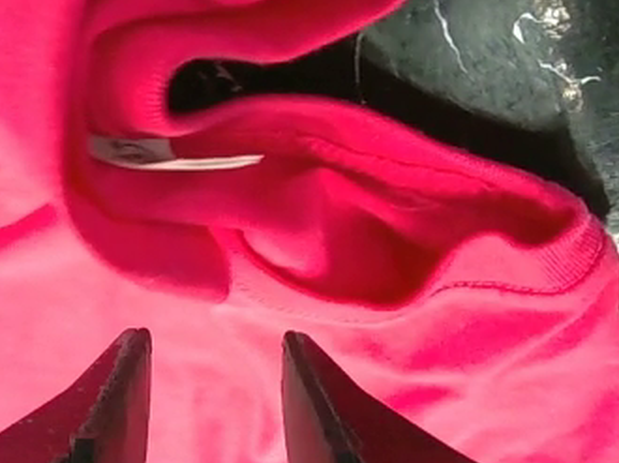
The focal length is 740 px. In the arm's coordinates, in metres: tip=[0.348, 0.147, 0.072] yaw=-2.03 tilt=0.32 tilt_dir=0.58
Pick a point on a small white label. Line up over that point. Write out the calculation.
Small white label: at (149, 154)
Spot straight below the gripper: (236, 285)
Gap right in the picture ≈ -0.022 m
Gap up in the picture ≈ 0.025 m
Picture right, in the arm's axes = (cos(yaw), sin(yaw)) = (cos(-2.03), sin(-2.03)) = (-0.443, -0.896)
Picture up, in the arm's axes = (-sin(yaw), cos(yaw)) = (0.896, -0.443)
Move = gap right × picture right + gap up × picture up = -0.022 × (-0.443, -0.896) + 0.025 × (0.896, -0.443) = (0.032, 0.009) m
Goal = tip + move = (0.348, 0.147) + (0.032, 0.009) = (0.380, 0.156) m
Length of the move = √(0.032² + 0.009²) = 0.033 m
Lined up before moving (within 0.02 m)? 0.033 ≥ 0.02, so no
